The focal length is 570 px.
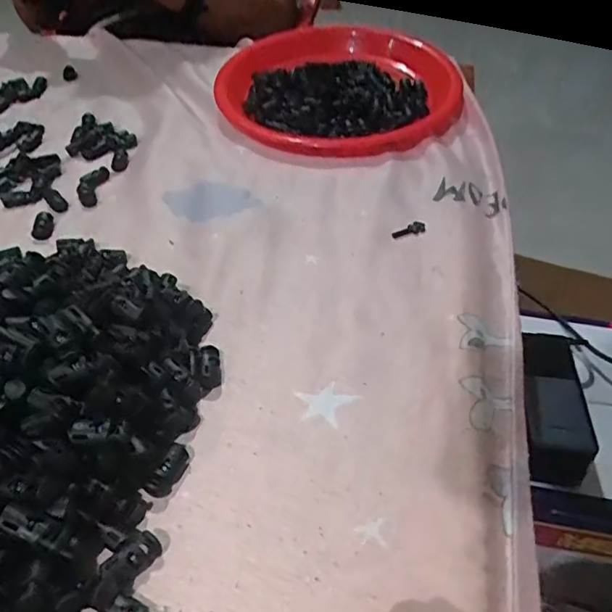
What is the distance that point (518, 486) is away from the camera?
1.021 ft

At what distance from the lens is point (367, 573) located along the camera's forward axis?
25.9cm

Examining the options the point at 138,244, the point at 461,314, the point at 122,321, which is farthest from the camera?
the point at 138,244

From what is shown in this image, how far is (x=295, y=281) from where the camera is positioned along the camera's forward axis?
41.9 centimetres

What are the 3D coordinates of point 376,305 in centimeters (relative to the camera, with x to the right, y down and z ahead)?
(5.0, 0.0, 40.5)

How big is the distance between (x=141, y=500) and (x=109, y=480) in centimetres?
1.9

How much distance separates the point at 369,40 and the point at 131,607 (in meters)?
0.611

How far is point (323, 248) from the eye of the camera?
0.447 m

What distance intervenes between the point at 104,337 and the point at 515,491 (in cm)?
24.1

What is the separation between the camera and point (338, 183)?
20.12 inches

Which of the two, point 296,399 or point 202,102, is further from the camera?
point 202,102

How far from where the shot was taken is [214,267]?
42.7 centimetres

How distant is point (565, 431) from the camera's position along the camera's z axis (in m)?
0.448

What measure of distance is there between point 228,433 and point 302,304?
11.7 cm

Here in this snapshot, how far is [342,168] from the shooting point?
537mm

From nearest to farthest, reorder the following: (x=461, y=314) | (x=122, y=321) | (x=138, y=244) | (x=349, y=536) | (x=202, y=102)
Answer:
(x=349, y=536) → (x=122, y=321) → (x=461, y=314) → (x=138, y=244) → (x=202, y=102)

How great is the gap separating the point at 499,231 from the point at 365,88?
24.2 cm

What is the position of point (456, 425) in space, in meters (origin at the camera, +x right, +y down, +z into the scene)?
(0.084, 0.067, 0.319)

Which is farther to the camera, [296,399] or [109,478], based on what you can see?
[296,399]

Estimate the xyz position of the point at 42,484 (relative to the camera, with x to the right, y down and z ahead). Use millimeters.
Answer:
(-117, 79, 252)

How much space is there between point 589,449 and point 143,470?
33.3 cm

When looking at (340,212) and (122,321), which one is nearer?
(122,321)

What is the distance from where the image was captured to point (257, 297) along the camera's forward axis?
0.403 meters
